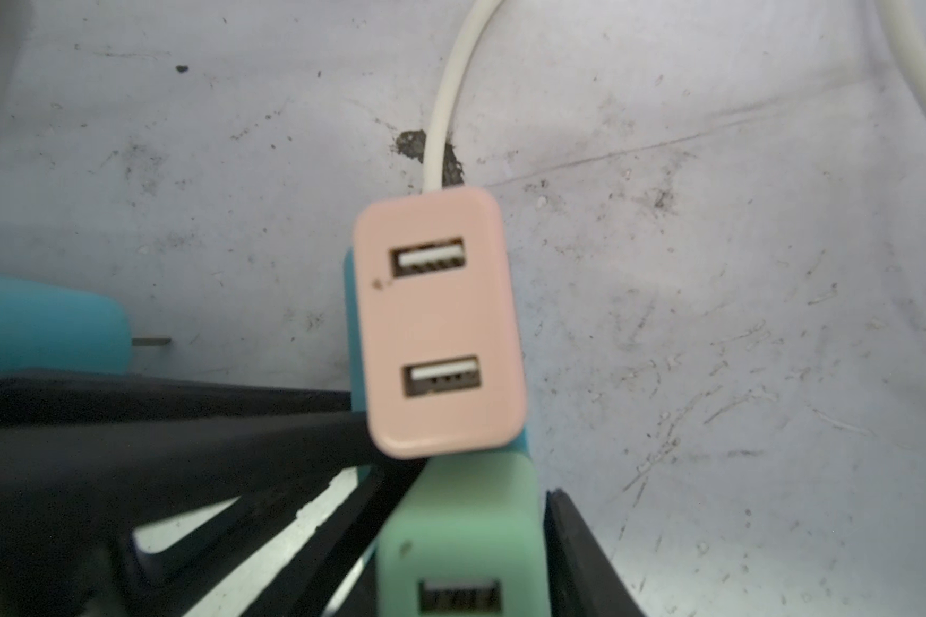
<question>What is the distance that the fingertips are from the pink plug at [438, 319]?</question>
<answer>Approximately 2.4 in.</answer>
